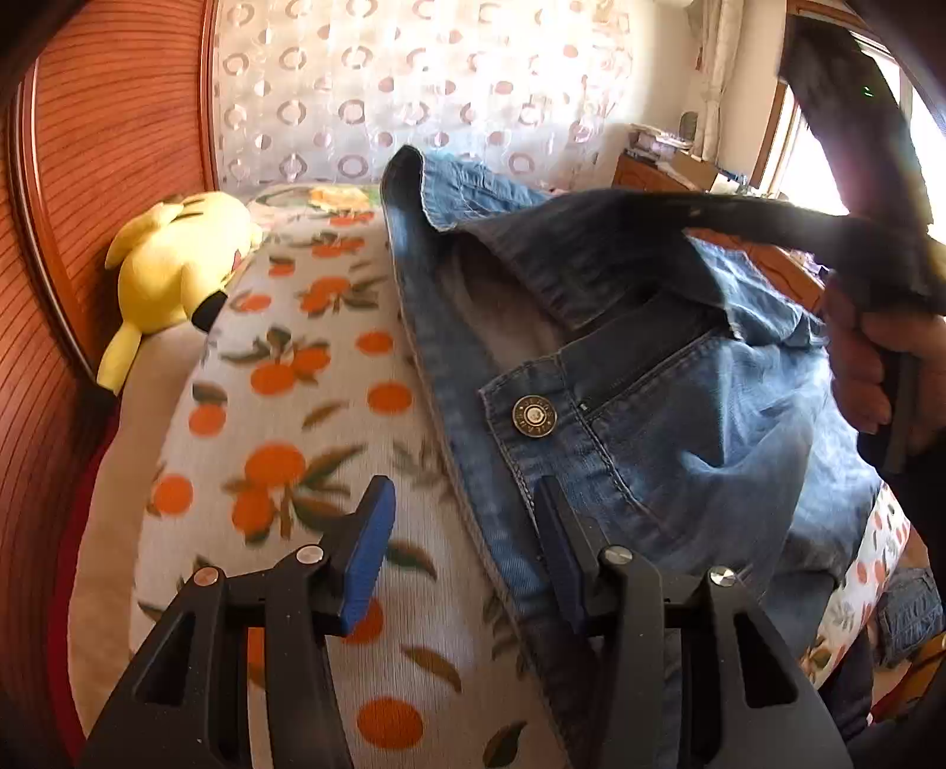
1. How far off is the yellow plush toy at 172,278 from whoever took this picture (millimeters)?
376 mm from the camera.
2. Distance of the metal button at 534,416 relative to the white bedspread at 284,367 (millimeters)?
Roughly 121 mm.
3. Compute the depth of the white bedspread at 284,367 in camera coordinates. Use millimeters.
Somewhere near 165 mm.
